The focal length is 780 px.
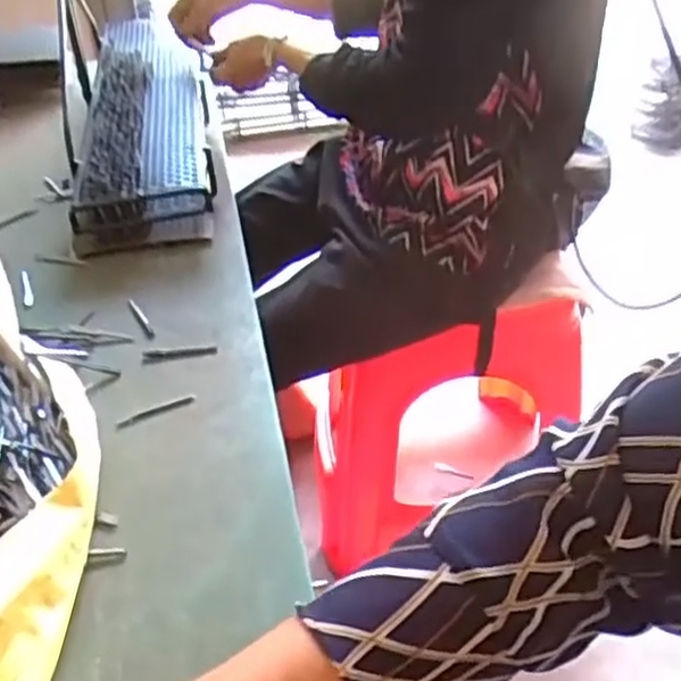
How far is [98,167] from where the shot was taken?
34.28 inches

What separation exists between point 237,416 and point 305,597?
20.8 centimetres

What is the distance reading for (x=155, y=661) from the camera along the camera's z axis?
18.91 inches

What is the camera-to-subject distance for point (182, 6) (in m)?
1.167

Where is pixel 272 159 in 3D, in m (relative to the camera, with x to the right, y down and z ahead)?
(-0.242, -0.641, 2.772)

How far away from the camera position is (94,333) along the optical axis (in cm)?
74.2

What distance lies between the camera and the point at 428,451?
139.3 centimetres

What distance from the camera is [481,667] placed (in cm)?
33.7

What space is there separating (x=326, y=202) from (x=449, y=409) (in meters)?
0.683

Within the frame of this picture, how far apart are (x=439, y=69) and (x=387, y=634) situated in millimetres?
725

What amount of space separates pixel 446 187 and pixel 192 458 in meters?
0.464

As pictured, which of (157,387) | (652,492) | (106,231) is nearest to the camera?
(652,492)

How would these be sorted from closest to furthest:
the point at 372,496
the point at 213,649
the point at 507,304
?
the point at 213,649
the point at 507,304
the point at 372,496

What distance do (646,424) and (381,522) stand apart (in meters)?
0.899

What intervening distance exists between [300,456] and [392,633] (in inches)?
46.25

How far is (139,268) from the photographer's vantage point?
2.741 ft

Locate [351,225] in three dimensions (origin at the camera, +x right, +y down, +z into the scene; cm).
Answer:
(1.4, -14.1, 96.7)

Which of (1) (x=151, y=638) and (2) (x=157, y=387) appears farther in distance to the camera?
(2) (x=157, y=387)

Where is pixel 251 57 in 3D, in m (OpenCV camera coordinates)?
(-0.114, -0.364, 1.003)

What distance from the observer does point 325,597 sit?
337 mm

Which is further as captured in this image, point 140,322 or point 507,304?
point 507,304

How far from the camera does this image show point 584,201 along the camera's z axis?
3.107 ft

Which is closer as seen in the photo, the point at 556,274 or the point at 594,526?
the point at 594,526
